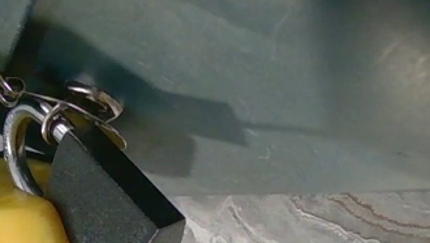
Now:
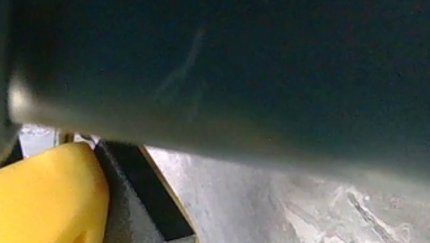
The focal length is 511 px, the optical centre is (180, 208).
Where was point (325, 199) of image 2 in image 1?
[214, 210]
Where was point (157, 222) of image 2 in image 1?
moved
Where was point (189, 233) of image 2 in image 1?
moved
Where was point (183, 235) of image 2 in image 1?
moved
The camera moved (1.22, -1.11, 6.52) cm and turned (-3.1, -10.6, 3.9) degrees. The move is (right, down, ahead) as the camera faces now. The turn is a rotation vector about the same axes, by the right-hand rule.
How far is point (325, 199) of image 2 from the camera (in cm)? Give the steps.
Match in image 1: (214, 210)
Lens distortion: small
Corrected for the turn = (214, 210) rotated by (3.1, 10.6, -3.9) degrees = (310, 176)
Shift in y = 176 - 199 = -23 px
Pixels from centre = 176 - 208 = -32 px
Depth = (focal length * move down - pixels from centre * move ahead) / shift = (511 * (-1.11) - (-32) * 6.52) / (-23) = (-567.21 - (-208.64)) / (-23) = -358.57 / (-23) = 15.6 cm
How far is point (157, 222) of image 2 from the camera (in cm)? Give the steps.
Match in image 1: it moved, so can't triangulate
Depth by eye: about 9.3 cm
